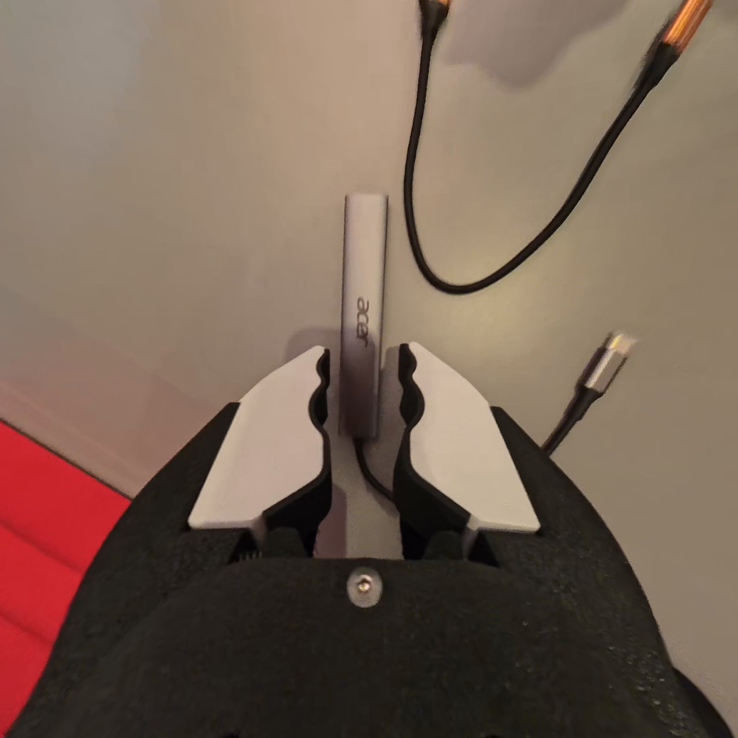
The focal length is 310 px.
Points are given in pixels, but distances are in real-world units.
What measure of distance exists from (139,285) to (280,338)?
90 millimetres

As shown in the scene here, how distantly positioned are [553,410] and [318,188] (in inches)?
6.54

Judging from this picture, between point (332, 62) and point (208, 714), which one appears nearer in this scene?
point (208, 714)

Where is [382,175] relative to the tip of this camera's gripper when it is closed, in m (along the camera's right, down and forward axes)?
(0.008, -0.089, 0.011)

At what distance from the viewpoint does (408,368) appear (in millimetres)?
117

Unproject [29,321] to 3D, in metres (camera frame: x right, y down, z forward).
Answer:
(-0.210, -0.030, 0.191)

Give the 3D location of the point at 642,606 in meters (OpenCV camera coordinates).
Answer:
(0.045, 0.039, 0.051)

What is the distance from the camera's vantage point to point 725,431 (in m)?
0.15

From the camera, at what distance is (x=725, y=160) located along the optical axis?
0.14 meters

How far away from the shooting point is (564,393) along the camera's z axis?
15.7 centimetres

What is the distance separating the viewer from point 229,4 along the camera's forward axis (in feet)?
0.51

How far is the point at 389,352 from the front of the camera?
16.6cm

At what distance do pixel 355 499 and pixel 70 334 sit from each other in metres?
0.20

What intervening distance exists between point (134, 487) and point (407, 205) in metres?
0.23

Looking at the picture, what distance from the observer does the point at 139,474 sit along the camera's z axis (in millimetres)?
194

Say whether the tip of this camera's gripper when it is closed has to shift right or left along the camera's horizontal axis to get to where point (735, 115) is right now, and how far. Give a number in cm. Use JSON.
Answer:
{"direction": "right", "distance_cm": 15.9}

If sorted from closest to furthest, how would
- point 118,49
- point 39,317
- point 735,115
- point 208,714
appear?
point 208,714 < point 735,115 < point 118,49 < point 39,317

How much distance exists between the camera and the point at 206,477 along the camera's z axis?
7.0 cm

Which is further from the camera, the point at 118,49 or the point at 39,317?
the point at 39,317

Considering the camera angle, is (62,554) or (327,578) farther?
(62,554)

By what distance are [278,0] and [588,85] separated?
0.15m

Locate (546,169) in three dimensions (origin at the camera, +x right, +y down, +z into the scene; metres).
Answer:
(0.083, -0.094, 0.145)

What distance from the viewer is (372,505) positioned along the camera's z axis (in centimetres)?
17.7

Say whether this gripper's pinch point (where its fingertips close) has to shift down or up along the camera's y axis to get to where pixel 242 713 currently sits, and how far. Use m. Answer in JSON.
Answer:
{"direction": "down", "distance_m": 0.050}

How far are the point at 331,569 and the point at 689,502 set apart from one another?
199 millimetres

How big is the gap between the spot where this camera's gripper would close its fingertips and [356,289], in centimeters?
3.4

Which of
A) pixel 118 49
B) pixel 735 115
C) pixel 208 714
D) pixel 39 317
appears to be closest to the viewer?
pixel 208 714
